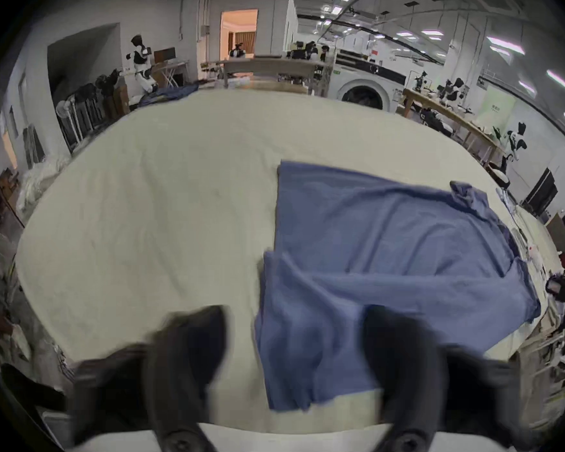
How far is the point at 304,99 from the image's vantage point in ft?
2.319

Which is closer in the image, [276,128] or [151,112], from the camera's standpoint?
[276,128]

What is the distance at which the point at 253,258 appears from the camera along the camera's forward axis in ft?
0.660

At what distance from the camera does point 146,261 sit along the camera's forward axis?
0.599ft

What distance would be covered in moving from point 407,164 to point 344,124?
9.57 inches

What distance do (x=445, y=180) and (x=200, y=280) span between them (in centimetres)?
62.0

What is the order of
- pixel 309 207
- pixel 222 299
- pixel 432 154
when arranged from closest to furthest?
pixel 222 299, pixel 309 207, pixel 432 154

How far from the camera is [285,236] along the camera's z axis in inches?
8.75

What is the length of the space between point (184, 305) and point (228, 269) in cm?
6.1

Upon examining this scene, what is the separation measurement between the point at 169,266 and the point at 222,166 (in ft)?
0.630

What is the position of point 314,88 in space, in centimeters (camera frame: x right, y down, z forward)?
(25.7, -117.3, 127.3)

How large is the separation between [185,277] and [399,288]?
0.793ft

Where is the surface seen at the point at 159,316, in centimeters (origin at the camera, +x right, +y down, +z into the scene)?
(-12.7, 9.3, 14.9)

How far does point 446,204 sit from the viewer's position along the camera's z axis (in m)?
0.286

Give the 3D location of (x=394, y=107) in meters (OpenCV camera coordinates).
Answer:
(0.871, -0.939, 1.079)

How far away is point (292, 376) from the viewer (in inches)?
5.01

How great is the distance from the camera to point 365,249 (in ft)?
0.710

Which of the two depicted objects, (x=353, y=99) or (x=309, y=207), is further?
(x=353, y=99)

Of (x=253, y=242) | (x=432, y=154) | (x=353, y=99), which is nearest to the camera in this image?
(x=253, y=242)

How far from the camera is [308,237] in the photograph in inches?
8.77

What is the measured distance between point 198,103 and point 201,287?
2.383 feet

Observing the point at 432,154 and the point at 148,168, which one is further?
the point at 432,154

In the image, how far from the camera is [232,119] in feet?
1.489
